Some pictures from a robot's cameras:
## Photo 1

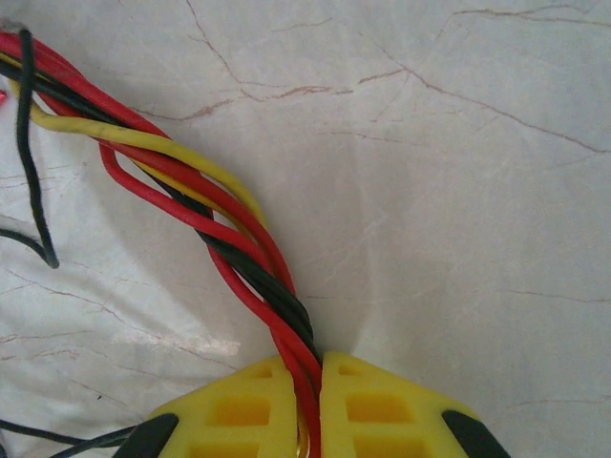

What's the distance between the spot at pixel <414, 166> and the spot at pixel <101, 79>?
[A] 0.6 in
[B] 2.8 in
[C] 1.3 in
B
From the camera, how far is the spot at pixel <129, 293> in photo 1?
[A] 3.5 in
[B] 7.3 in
A
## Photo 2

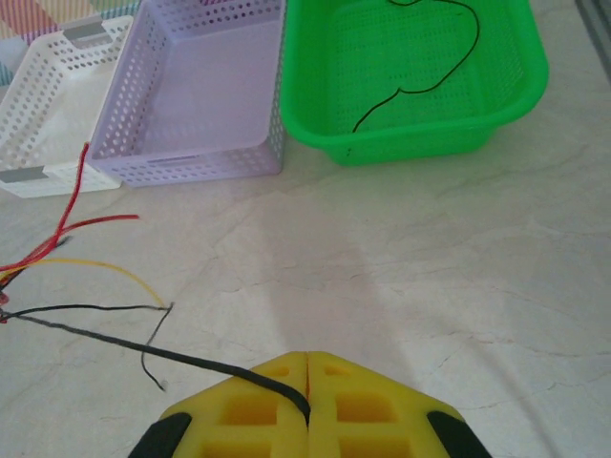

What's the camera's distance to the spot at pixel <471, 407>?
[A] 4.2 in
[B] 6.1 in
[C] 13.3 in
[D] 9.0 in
C
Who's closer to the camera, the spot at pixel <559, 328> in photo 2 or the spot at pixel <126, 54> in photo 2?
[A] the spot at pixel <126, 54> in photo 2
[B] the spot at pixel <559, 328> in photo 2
B
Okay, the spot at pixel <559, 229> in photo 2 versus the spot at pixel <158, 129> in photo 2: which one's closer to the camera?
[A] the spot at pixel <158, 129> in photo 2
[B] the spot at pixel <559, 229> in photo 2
B
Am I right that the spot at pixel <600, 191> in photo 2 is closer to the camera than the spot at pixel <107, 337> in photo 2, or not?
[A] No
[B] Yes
B
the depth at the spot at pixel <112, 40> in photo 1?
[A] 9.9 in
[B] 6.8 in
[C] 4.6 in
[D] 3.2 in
D
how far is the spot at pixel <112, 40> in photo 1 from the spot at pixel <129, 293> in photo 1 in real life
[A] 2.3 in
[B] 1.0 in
A
